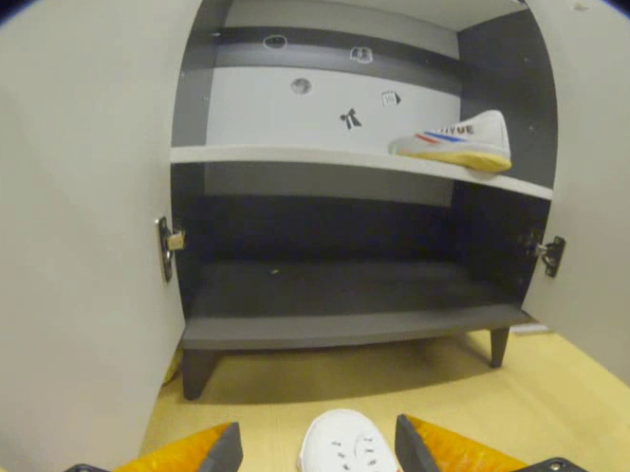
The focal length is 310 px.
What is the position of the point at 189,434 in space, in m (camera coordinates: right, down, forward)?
(-0.138, 0.235, 0.237)

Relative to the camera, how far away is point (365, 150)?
61.4cm

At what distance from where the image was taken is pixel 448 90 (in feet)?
1.919

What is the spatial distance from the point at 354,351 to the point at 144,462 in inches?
14.90

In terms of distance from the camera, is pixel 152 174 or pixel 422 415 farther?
pixel 422 415

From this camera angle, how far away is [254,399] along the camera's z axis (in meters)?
0.305

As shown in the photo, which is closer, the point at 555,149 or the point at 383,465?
the point at 383,465

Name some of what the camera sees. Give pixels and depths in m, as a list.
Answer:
- wood floor [547,396]: 0.275 m
- shoe cabinet [339,330]: 0.286 m

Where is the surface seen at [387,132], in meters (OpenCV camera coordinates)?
(0.153, -0.259, 0.609)

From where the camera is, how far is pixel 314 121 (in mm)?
591

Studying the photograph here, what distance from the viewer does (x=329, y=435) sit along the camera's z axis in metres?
0.222

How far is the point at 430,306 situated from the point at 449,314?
0.028 metres

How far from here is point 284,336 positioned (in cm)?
26.8

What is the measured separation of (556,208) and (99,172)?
1.526 ft

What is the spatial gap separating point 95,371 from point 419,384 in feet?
1.205

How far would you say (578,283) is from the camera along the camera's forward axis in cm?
25.7

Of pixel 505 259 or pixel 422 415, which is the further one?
pixel 505 259

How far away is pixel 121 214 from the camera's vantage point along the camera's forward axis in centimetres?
15.8
